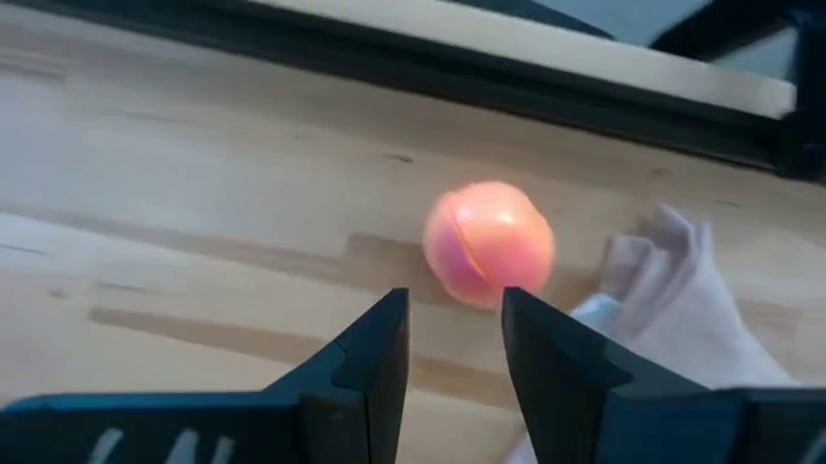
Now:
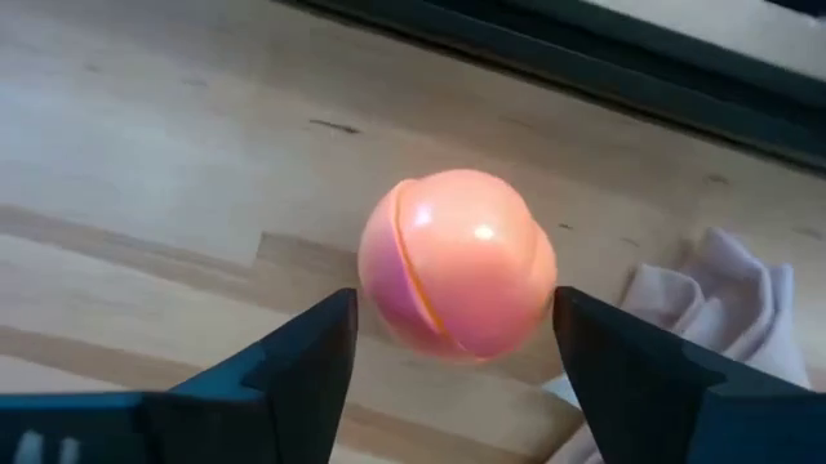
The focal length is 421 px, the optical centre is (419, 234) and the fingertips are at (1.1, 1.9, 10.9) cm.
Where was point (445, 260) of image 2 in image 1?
[487, 244]
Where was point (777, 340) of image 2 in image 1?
[703, 271]
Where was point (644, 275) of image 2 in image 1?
[617, 242]
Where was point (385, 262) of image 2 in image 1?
[447, 247]
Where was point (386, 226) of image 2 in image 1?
[446, 225]
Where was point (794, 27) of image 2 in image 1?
[691, 70]
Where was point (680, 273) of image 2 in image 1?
[641, 238]
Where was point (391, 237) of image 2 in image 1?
[452, 232]
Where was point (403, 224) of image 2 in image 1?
[458, 223]
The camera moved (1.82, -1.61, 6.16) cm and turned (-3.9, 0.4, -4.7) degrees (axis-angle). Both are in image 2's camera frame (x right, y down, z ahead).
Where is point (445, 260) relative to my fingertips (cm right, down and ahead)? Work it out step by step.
Same point in image 1: (487, 244)
Lens distortion: small
With the camera's turn undone = (487, 244) rotated by (3.9, -0.4, 4.7) degrees = (484, 221)
Disparity in x = 484 - 445 = 39 px
Pixels from centre = 484 - 419 = 65 px
Depth = (focal length × move right - pixels from centre × move ahead) / disparity = (421 × 1.82 - 65 × 6.16) / 39 = (766.22 - 400.4) / 39 = 365.82 / 39 = 9.4 cm
Right of the camera = (x - centre x) × depth / focal length = (445 - 419) × 9.4 / 421 = 0.6 cm
Down from the camera = (y - centre y) × depth / focal length = (260 - 234) × 9.4 / 421 = 0.6 cm
Offset = (right, down, depth) - fingertips = (0.6, 0.6, 9.4) - (1.1, 1.9, 10.9) = (-0.5, -1.3, -1.5) cm
Would the fingertips close on that exact spot? maybe
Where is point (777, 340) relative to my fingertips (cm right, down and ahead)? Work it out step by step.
Same point in image 1: (703, 271)
Lens distortion: small
With the camera's turn undone = (703, 271) rotated by (3.9, -0.4, 4.7) degrees = (694, 265)
Disparity in x = 694 - 777 = -83 px
Pixels from centre = 694 - 419 = 275 px
Depth = (focal length × move right - pixels from centre × move ahead) / disparity = (421 × 1.82 - 275 × 6.16) / (-83) = (766.22 - 1694) / (-83) = -927.78 / (-83) = 11.2 cm
Right of the camera ≈ 9.7 cm
Down from the camera ≈ 2.9 cm
Offset = (right, down, depth) - fingertips = (9.7, 2.9, 11.2) - (1.1, 1.9, 10.9) = (8.6, 1.0, 0.3) cm
Would the fingertips close on that exact spot? no
